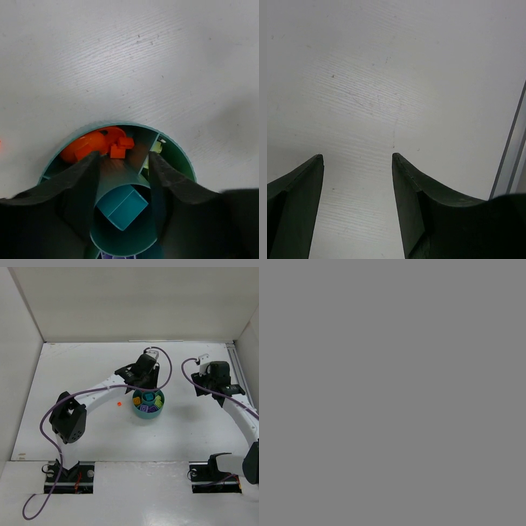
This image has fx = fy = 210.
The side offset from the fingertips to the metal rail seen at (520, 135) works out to 258 mm to the right.
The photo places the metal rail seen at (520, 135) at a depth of 343 mm.
